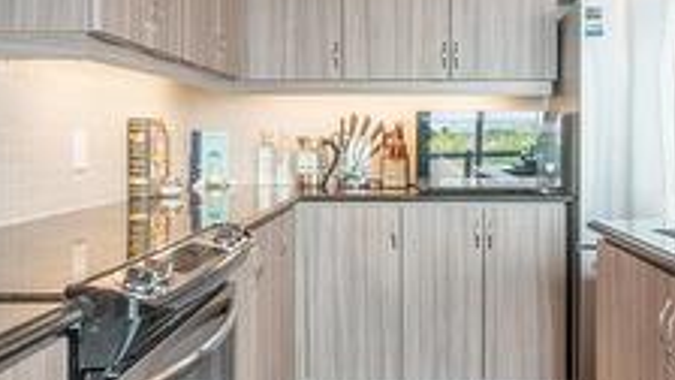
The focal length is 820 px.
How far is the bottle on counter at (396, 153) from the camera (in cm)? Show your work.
Opposite edges: (397, 123), (401, 191)
Real size ≈ 34.0 cm
Size in the image = √((401 - 397)² + (191 - 123)²) = 68 px
Depth = focal length × real size / size in the image = 820 × 34.0 / 68 = 410.0 cm
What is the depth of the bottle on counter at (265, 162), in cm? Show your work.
Opposite edges: (266, 131), (266, 187)
Real size ≈ 27.7 cm
Size in the image = 187 - 131 = 56 px
Depth = focal length × real size / size in the image = 820 × 27.7 / 56 = 405.6 cm
